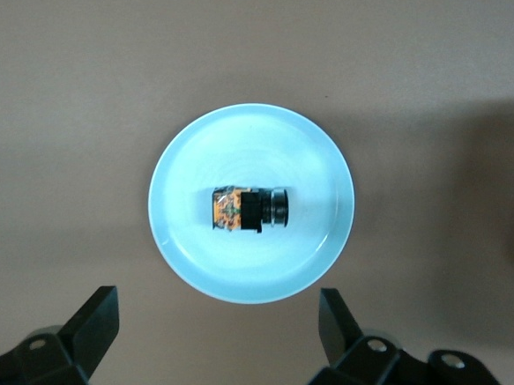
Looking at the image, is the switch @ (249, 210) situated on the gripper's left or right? right
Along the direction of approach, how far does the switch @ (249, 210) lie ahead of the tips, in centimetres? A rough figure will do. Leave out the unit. 13
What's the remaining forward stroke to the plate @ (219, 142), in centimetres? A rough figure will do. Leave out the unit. 15
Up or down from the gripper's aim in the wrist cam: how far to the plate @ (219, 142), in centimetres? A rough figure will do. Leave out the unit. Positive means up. 8
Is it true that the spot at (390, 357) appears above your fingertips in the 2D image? no
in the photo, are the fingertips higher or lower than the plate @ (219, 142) lower
